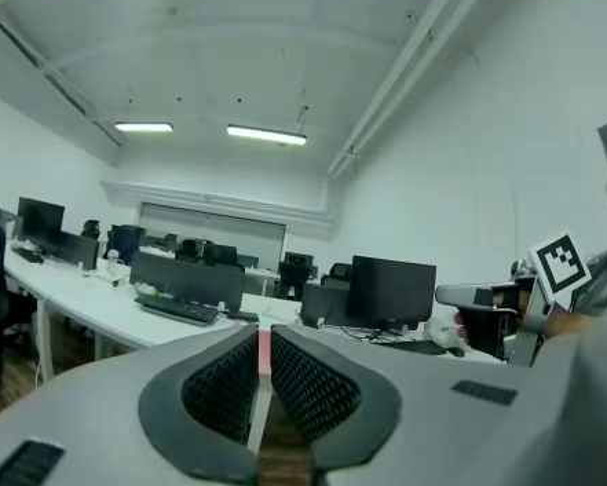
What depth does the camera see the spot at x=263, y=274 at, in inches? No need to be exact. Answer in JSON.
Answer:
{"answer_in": 145}
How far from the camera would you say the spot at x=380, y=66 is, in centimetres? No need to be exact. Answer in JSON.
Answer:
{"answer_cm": 199}
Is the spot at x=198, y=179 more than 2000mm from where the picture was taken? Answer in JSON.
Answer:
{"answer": true}
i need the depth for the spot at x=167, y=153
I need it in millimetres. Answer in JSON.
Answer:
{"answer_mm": 3860}
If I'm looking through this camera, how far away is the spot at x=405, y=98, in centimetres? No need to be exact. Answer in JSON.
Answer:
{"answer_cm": 214}
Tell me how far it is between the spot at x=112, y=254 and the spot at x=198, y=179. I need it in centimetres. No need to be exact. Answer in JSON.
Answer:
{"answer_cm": 311}
